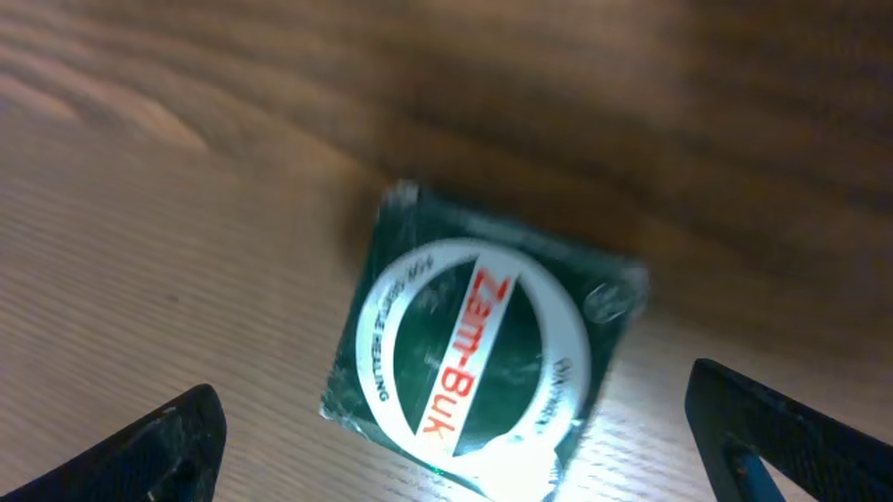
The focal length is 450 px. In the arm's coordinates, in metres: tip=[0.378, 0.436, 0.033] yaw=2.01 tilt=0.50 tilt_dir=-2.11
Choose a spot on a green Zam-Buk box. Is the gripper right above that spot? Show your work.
Green Zam-Buk box: at (480, 342)
Where the gripper would land: (457, 395)
Gap right in the image ≈ 0.006 m
Gap up in the image ≈ 0.013 m
Image right, in the arm's axes = (cos(yaw), sin(yaw)) = (cos(2.01), sin(2.01)) = (-0.425, 0.905)
Image up, in the arm's axes = (-sin(yaw), cos(yaw)) = (-0.905, -0.425)
Move = gap right * image right + gap up * image up = 0.006 * (-0.425, 0.905) + 0.013 * (-0.905, -0.425) = (-0.014, 0.000) m
New position = tip + move = (0.378, 0.436) + (-0.014, 0.000) = (0.364, 0.436) m
Distance to move = sqrt((-0.014)^2 + 0.000^2) = 0.014 m
Lined up (within 0.02 m)? 0.014 < 0.02, so yes
